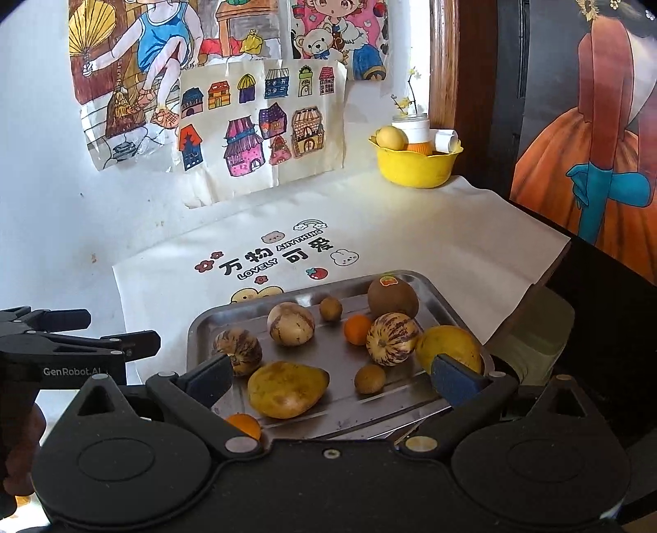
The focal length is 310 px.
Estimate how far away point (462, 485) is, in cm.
4.3
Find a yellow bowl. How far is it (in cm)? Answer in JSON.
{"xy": [402, 167], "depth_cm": 60.3}
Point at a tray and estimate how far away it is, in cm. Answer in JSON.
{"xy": [343, 413], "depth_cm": 27.0}
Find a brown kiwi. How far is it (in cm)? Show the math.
Position in the image: (389, 293)
Opposite edges: (367, 296), (416, 296)
Span in the image = 416 − 367 = 49 px
Physical span ≈ 5.5 cm
Distance from the camera = focal length × physical span ÷ span in the image = 310 × 5.5 ÷ 49 = 34.8 cm
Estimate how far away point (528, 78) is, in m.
0.560
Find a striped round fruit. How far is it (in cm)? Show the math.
Position in the image: (393, 335)
Opposite edges: (381, 364), (402, 313)
Span in the image = √((402 − 381)² + (364 − 313)²) = 55 px
Physical span ≈ 5.4 cm
Distance from the camera = focal length × physical span ÷ span in the image = 310 × 5.4 ÷ 55 = 30.4 cm
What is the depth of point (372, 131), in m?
0.684
